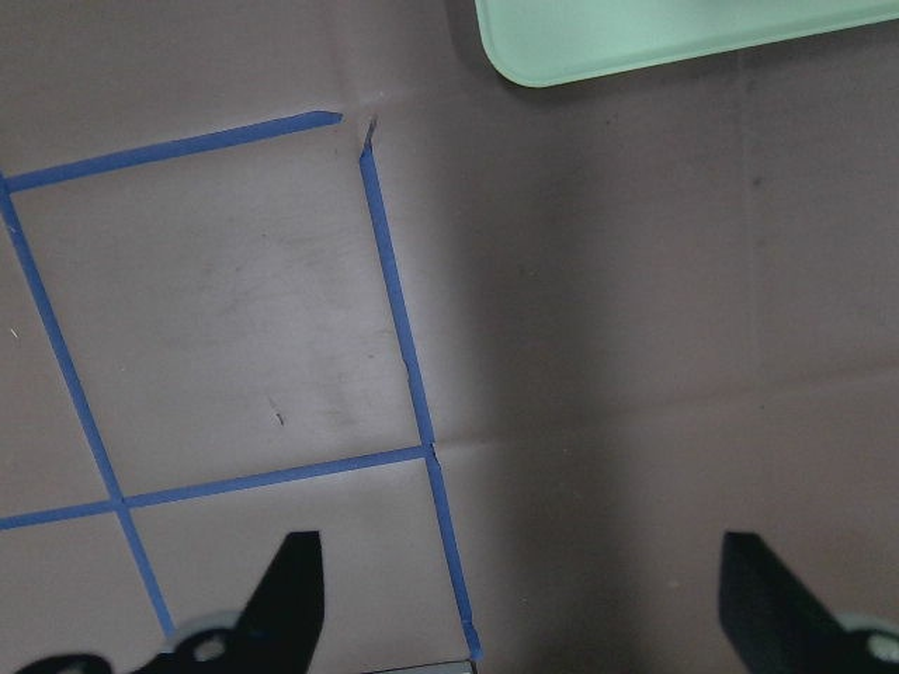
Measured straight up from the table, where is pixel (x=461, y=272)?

0.0 inches

